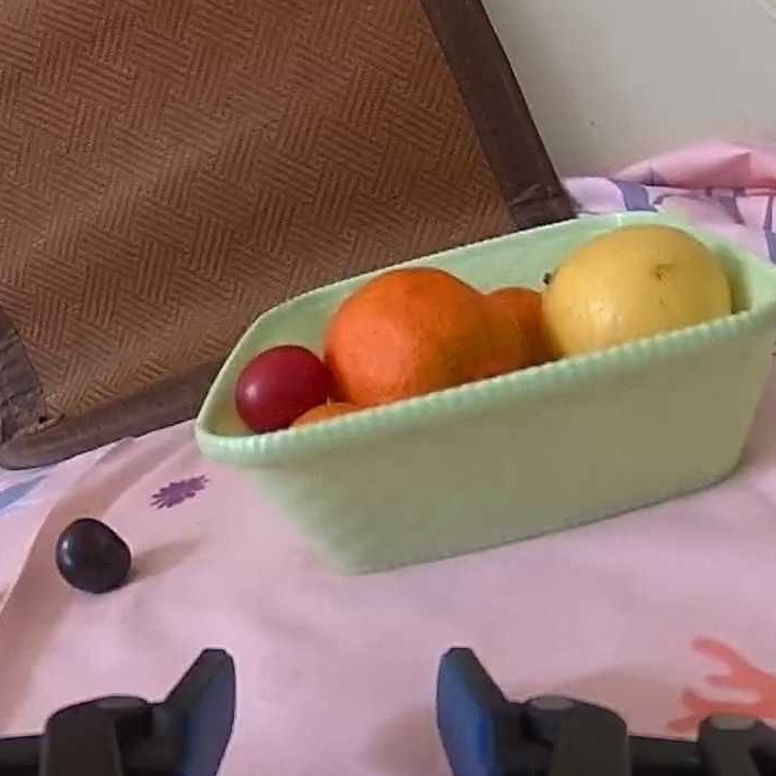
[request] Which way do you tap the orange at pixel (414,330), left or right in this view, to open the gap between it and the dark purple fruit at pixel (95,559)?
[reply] right
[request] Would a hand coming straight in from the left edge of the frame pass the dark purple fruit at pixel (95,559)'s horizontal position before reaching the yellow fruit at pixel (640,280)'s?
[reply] yes
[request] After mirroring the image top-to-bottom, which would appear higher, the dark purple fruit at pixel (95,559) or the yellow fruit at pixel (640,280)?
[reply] the dark purple fruit
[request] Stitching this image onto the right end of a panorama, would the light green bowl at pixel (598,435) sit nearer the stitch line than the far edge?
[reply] no
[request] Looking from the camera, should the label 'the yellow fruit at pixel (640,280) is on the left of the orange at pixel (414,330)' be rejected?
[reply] yes
